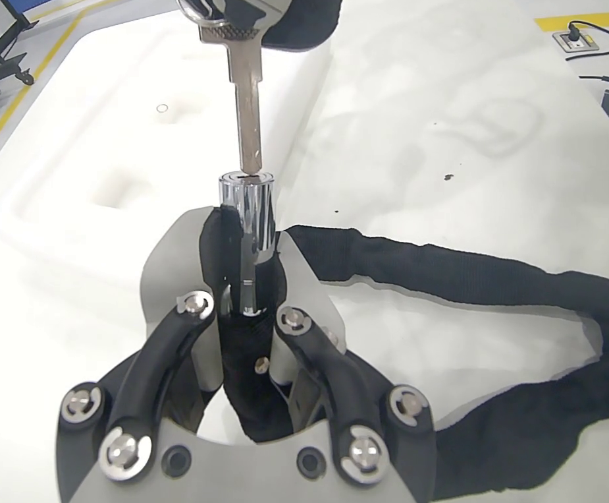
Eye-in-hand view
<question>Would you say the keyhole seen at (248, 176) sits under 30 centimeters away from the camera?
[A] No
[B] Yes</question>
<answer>B</answer>
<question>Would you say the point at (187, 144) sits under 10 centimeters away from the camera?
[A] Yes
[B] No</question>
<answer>B</answer>
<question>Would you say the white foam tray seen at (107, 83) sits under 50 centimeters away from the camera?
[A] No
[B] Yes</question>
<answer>B</answer>
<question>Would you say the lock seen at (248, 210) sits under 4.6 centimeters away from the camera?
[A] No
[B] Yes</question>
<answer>A</answer>
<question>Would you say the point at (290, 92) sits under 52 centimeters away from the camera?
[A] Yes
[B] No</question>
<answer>A</answer>
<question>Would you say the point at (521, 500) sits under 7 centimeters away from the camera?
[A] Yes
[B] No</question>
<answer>B</answer>
